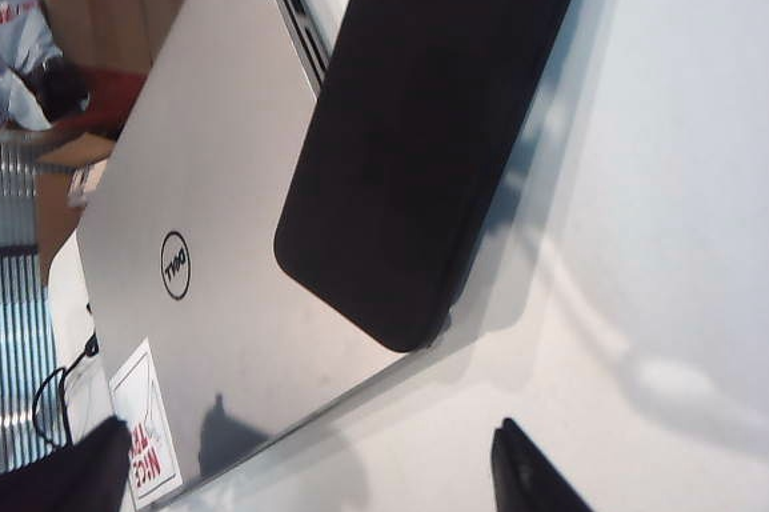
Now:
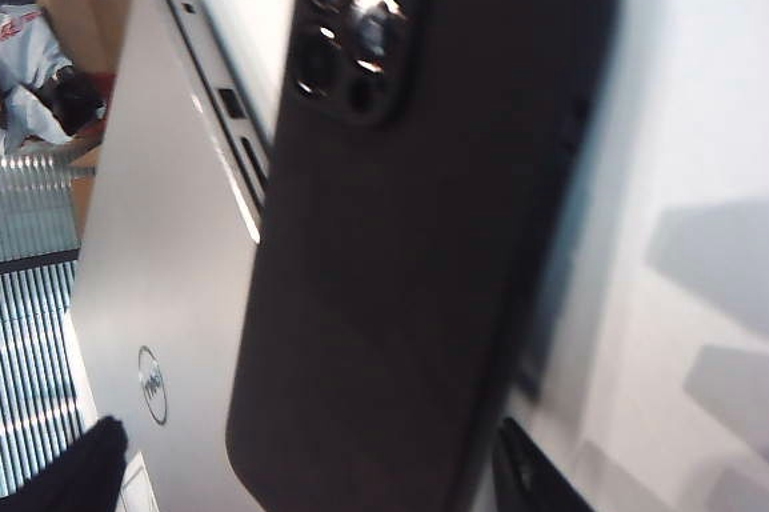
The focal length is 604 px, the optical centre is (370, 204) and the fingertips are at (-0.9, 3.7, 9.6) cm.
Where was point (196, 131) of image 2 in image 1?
[269, 23]
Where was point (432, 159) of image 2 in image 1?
out of view
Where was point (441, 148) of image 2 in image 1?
out of view
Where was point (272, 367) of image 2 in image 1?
[326, 174]
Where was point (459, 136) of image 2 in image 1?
out of view
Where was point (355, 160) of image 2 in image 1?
[417, 7]
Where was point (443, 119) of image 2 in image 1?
out of view
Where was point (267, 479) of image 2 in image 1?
[311, 262]
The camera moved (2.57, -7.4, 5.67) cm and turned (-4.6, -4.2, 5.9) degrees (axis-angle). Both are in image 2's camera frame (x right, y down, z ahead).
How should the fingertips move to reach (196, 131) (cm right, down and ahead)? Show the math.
Match in image 1: (269, 23)
Lens distortion: small
Without the rotation = (269, 23) rotated by (4.6, 4.2, -5.9) degrees = (291, -20)
Disparity in y = -20 - 131 = -151 px
Pixels from centre = -20 - 204 = -224 px
Depth = (focal length × move down - pixels from centre × move ahead) / disparity = (604 × (-7.4) - (-224) × 5.67) / (-151) = (-4469.6 - (-1270.08)) / (-151) = -3199.52 / (-151) = 21.2 cm
Right of the camera = (x - centre x) × depth / focal length = (196 - 370) × 21.2 / 604 = -6.1 cm
Down from the camera = (y - centre y) × depth / focal length = (131 - 204) × 21.2 / 604 = -2.6 cm
From the fingertips = (right, down, depth) - fingertips = (-6.1, -2.6, 21.2) - (-0.9, 3.7, 9.6) = (-5.2, -6.3, 11.6) cm
Would the fingertips close on that exact spot? no
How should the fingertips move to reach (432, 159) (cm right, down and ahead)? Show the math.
Match in image 1: out of view, so can't triangulate
Depth ≈ 12.4 cm
Right of the camera = (x - centre x) × depth / focal length = (432 - 370) × 12.4 / 604 = 1.3 cm
Down from the camera = (y - centre y) × depth / focal length = (159 - 204) × 12.4 / 604 = -0.9 cm
From the fingertips = (right, down, depth) - fingertips = (1.3, -0.9, 12.4) - (-0.9, 3.7, 9.6) = (2.2, -4.6, 2.8) cm
Would the fingertips close on that exact spot? no
